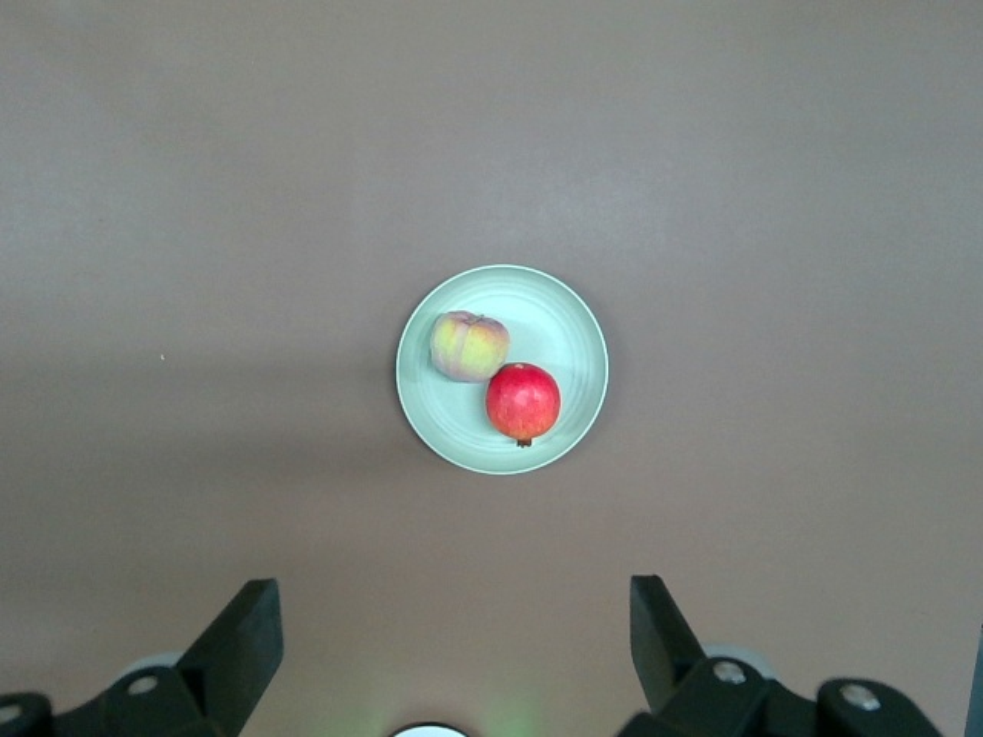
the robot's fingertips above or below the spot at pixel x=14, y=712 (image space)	Above.
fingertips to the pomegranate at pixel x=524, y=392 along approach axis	42 centimeters.
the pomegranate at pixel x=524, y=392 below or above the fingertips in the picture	Above.
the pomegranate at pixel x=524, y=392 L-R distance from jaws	Right 4 centimeters.
